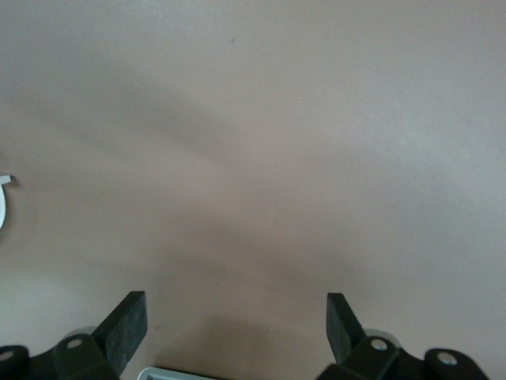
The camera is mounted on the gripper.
To line the hand up with the white curved clip located at 5,178, how far left or right, and how far up or down?
(a) right 282 millimetres, then down 63 millimetres (b) left 282 millimetres, then down 63 millimetres (c) left 282 millimetres, then up 63 millimetres (d) right 282 millimetres, then up 63 millimetres
-> c
How far forward, along the gripper's axis, is the white curved clip located at 5,178 from the tips of the jaws?
(a) 126 millimetres (b) 51 millimetres (c) 80 millimetres (d) 197 millimetres
-> d
